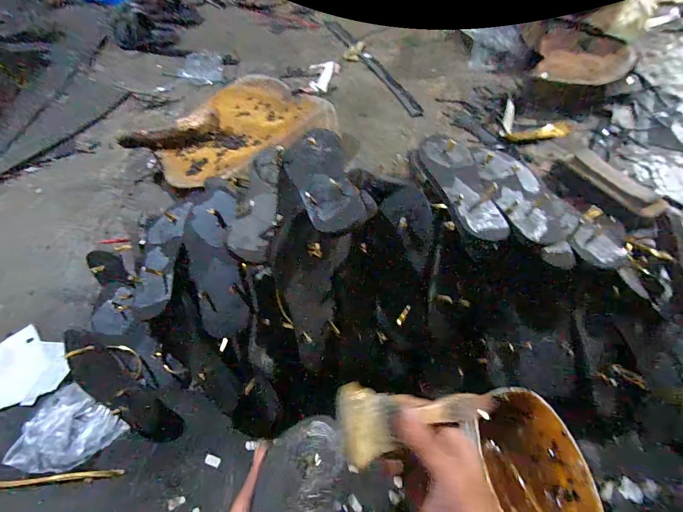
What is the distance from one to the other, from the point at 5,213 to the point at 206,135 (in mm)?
614

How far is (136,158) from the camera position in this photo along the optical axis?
1052 millimetres

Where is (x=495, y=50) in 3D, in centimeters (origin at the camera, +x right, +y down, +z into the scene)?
(51.8, -69.1, 110.0)

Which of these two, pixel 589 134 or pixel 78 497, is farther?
pixel 589 134

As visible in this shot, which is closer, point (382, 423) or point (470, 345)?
point (382, 423)

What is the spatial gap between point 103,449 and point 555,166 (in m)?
1.15

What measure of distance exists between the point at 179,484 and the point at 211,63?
1335 mm

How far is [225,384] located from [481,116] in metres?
1.00

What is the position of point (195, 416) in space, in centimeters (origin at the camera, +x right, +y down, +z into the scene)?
(-24.8, 27.4, 55.9)

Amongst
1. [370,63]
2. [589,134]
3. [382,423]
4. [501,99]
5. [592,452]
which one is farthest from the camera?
[370,63]

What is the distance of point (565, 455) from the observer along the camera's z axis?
1.495 feet

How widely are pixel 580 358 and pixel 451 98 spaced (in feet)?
2.82

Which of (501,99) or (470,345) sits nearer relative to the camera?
(470,345)

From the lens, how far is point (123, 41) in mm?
1228

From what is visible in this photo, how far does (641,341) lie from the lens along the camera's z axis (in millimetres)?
524

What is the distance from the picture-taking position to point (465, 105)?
103.0 cm

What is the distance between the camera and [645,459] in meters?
0.48

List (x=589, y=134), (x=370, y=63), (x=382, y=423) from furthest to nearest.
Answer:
(x=370, y=63), (x=589, y=134), (x=382, y=423)

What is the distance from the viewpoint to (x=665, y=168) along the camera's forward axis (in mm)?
828

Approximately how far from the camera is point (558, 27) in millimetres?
1001

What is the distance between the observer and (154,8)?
129.3 centimetres

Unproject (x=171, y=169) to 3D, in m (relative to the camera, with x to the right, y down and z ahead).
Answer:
(-0.438, -0.225, 0.847)

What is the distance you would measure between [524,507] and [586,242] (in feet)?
1.29
